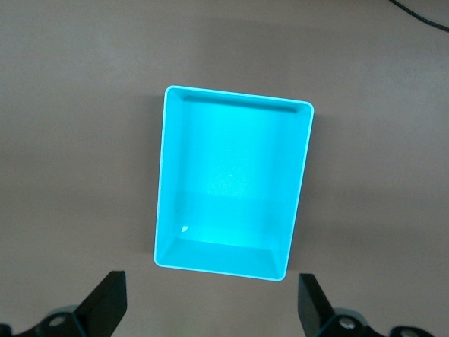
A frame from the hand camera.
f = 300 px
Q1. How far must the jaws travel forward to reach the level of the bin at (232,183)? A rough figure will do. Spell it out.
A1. Forty-three centimetres

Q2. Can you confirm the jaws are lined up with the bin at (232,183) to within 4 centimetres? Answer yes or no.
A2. Yes

